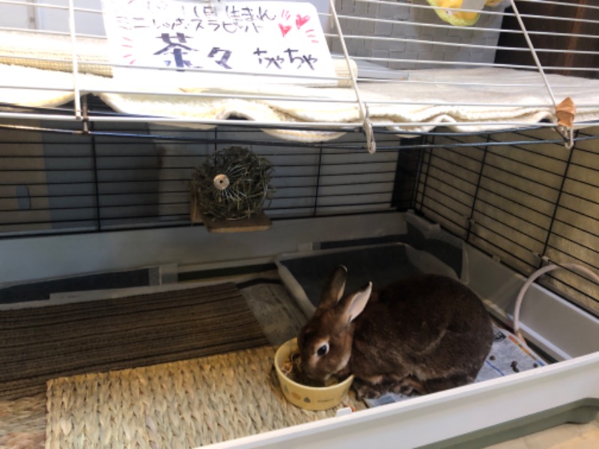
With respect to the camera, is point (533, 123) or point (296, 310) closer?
point (533, 123)

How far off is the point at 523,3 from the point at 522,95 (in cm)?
84

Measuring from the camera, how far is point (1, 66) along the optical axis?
2.80 ft

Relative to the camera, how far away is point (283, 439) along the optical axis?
2.57 feet

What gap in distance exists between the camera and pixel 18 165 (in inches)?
59.2

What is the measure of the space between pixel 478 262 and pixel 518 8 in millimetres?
828

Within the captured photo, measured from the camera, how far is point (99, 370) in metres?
1.16

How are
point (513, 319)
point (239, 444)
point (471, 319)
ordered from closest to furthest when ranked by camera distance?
point (239, 444) < point (471, 319) < point (513, 319)

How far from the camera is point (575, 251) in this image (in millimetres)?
1371

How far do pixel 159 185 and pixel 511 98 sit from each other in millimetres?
1106

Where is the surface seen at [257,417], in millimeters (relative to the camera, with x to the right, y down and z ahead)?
(-87, 405, 1066)

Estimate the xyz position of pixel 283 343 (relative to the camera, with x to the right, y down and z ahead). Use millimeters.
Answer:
(-41, 301, 1287)

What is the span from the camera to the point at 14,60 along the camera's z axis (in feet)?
2.88

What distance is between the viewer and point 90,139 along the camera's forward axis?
4.99 ft

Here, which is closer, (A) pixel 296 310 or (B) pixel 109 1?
(B) pixel 109 1

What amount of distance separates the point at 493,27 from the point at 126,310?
4.85ft

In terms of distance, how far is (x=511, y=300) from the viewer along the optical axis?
148cm

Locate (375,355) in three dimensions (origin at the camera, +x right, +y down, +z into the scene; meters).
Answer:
(0.16, 0.28, 1.08)

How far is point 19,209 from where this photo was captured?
5.10ft

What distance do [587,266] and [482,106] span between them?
70 centimetres

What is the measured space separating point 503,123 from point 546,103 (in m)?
0.13

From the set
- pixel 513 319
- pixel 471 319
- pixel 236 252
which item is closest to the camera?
pixel 471 319

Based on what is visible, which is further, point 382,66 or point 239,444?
point 382,66
